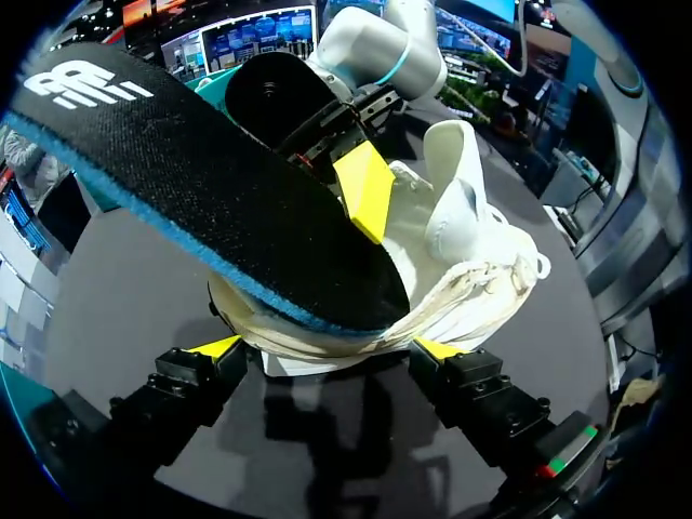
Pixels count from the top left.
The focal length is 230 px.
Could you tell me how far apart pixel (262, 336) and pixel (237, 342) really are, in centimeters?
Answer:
Around 1.4 centimeters.
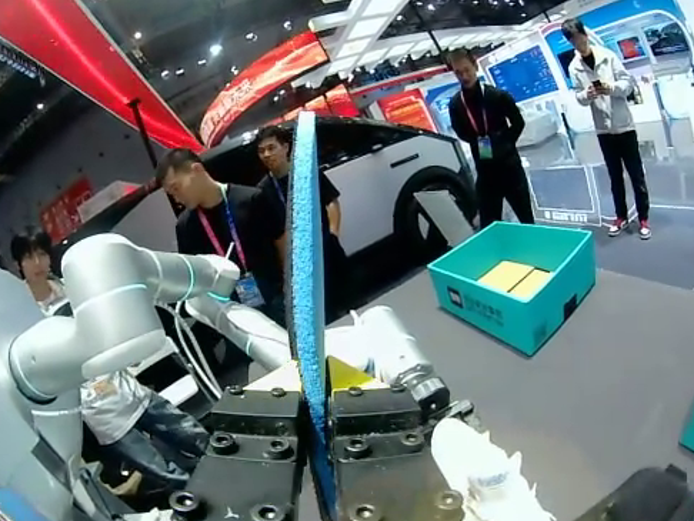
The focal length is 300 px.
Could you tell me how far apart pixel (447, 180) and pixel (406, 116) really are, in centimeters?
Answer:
Around 384.8 centimeters.
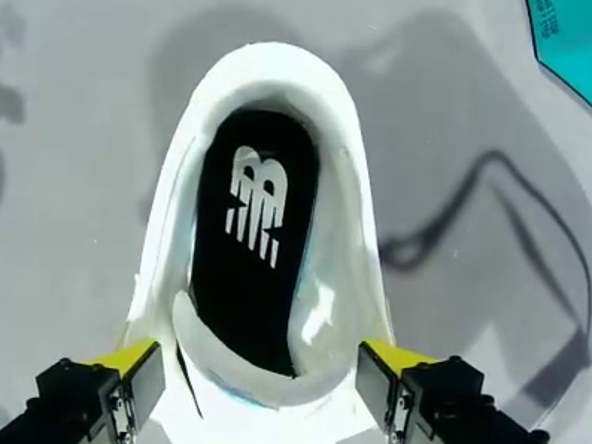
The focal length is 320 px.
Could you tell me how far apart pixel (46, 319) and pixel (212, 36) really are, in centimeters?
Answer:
Around 25.0 centimeters.
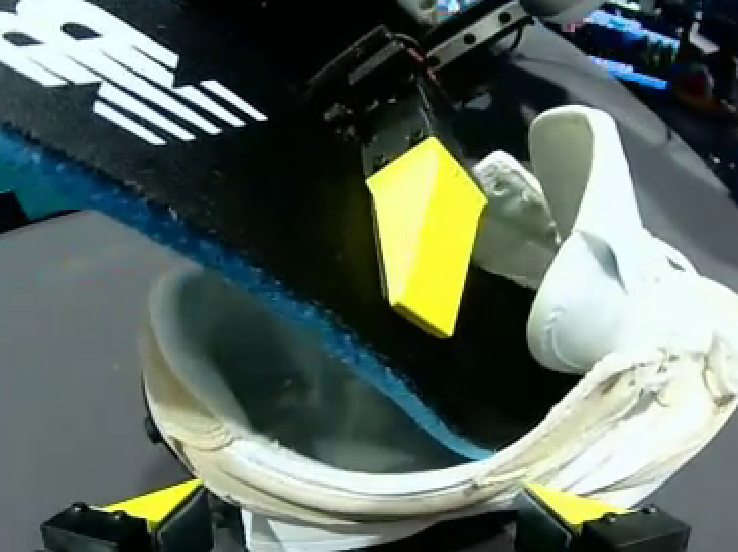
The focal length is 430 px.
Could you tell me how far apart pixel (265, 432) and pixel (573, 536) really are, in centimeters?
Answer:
Around 8.1 centimeters.
